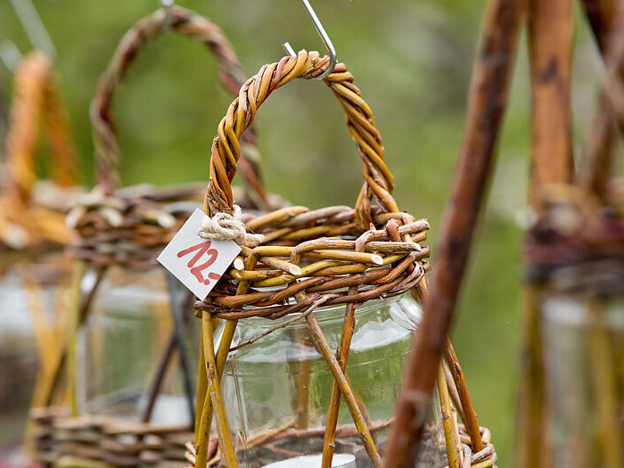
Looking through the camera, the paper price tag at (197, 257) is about 52.0 cm away.
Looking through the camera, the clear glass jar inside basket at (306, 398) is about 53.2 cm away.
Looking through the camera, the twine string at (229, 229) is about 51.1 cm away.
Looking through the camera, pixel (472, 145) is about 46.3 cm away.
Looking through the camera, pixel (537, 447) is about 62.0 cm away.
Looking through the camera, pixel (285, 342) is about 53.4 cm away.
